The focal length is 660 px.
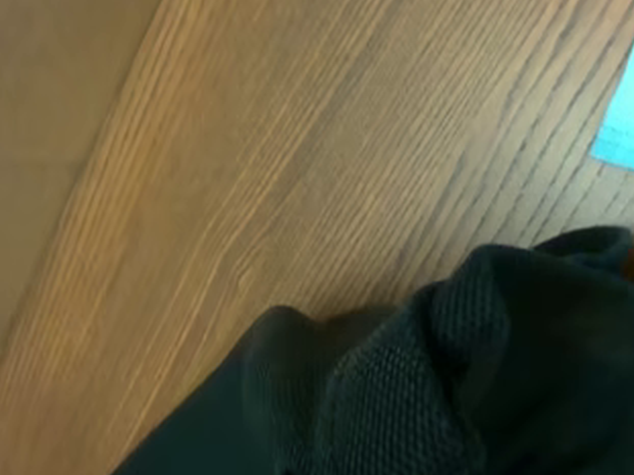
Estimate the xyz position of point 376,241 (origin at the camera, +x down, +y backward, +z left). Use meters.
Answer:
(0.002, -0.390, -0.036)

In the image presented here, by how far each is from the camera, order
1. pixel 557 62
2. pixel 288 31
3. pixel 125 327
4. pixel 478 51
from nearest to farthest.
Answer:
pixel 557 62
pixel 478 51
pixel 288 31
pixel 125 327

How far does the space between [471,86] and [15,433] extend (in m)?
0.475

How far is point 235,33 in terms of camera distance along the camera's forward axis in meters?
0.441

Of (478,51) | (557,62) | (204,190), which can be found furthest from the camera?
(204,190)

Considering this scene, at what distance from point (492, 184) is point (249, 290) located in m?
0.176

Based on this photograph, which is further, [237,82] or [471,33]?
[237,82]

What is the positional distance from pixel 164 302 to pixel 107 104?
15.5 cm

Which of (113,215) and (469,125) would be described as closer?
(469,125)

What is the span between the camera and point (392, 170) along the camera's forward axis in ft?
1.255

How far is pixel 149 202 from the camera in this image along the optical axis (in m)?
0.488

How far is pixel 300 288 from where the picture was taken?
1.376 feet

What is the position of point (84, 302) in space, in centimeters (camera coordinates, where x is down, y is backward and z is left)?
(5.0, -52.7, 17.9)

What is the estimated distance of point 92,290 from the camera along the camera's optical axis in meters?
0.522

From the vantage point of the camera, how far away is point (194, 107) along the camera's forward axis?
462mm

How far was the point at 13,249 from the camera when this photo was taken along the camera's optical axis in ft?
1.726

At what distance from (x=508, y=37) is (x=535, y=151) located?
6.3 centimetres

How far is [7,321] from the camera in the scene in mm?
570

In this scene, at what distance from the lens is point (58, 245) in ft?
1.781

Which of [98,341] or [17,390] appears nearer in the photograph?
[98,341]

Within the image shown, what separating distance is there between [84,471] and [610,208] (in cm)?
43.8

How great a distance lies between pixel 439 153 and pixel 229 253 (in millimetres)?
162

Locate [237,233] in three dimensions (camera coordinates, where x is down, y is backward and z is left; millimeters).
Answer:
(-3, -445, 52)
